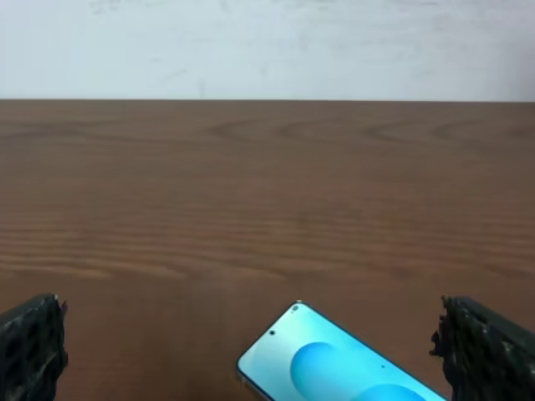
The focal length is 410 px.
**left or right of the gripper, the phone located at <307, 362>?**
I'm going with right.

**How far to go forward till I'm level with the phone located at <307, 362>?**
10.5 cm from the fingertips.

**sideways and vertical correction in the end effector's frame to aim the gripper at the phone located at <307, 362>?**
Move 3.5 cm to the right and 14.3 cm down.

